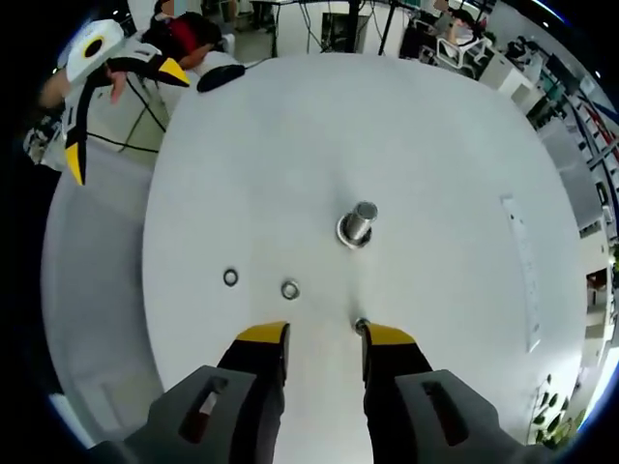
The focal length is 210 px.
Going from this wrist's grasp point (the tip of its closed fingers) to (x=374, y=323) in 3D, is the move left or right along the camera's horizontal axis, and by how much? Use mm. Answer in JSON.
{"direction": "right", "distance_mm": 56}

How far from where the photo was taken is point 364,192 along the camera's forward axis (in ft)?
0.78

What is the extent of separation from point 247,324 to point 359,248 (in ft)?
0.47

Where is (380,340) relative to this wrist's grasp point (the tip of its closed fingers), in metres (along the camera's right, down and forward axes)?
(0.026, -0.013, -0.041)

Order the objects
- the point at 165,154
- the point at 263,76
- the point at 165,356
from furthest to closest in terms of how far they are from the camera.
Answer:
1. the point at 263,76
2. the point at 165,154
3. the point at 165,356

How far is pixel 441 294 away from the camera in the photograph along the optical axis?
205mm

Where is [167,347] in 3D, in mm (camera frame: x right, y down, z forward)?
(-186, 138, 177)

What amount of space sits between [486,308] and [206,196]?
15.94 inches

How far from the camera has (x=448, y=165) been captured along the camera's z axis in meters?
0.26

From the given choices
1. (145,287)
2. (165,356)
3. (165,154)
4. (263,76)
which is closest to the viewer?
(165,356)

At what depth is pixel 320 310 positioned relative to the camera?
0.655 ft

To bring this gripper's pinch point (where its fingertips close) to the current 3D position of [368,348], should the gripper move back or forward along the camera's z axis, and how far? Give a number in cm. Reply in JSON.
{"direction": "back", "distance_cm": 4.5}

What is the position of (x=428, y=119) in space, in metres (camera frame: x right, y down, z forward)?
(0.203, -0.213, 0.288)

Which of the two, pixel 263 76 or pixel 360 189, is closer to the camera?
pixel 360 189

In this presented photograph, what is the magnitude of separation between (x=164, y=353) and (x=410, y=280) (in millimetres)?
314

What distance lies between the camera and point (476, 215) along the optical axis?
0.24m

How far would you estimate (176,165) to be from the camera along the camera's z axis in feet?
0.82

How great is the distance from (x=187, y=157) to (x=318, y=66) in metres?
0.33

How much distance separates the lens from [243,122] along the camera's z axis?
10.70 inches

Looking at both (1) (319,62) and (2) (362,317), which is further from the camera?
(1) (319,62)

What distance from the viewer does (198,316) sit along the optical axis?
192 millimetres

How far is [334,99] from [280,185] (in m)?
0.19

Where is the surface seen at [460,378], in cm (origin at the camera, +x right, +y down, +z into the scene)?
(19.0, 18.8, 17.1)

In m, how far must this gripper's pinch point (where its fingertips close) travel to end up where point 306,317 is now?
0.08

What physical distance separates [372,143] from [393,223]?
12.2cm

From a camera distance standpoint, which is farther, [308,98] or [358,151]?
[308,98]

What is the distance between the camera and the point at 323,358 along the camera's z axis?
7.29 inches
